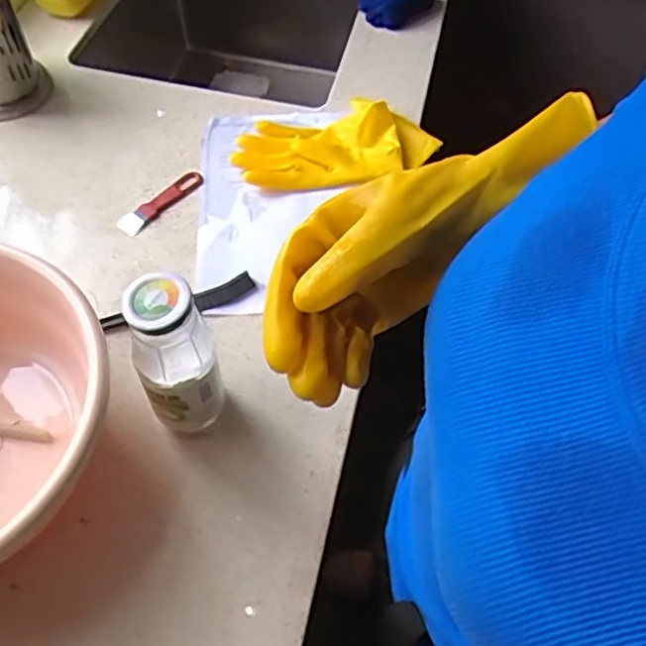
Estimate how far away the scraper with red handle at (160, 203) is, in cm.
72.8
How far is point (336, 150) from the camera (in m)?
0.760
